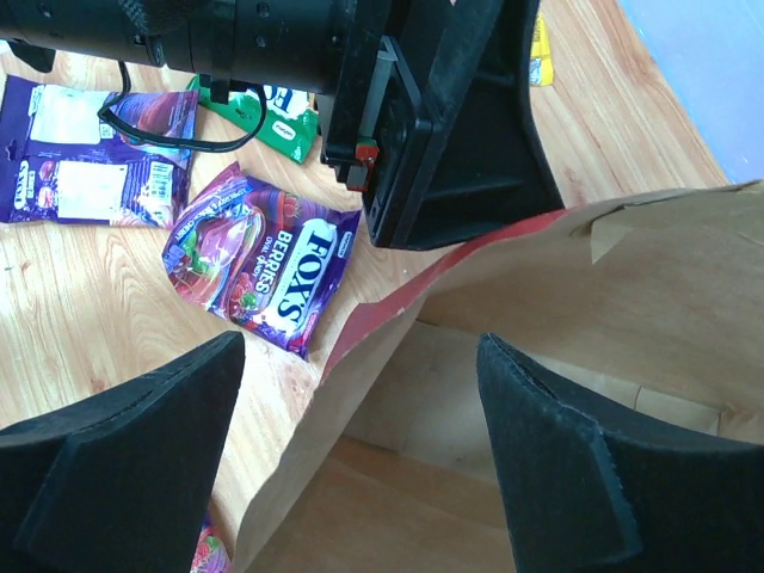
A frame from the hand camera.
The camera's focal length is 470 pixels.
For the purple packet at (256, 253) to come late in a sideways sweep across the picture, which side should the sweep start on, left or right?
Answer:
Right
Which way should a virtual pan shift the view, right or left, so that the small yellow packet at (542, 71) drifts toward the edge?
Answer:
Left
Were the purple packet at (256, 253) exchanged with an item placed at the very middle of the picture, in which direction, left or right, would the purple packet at (256, 253) be carried?
Answer:
Right
After giving the photo a quarter turn to the left, is the gripper below or above the small yellow packet at (542, 71)?
Answer:
Below
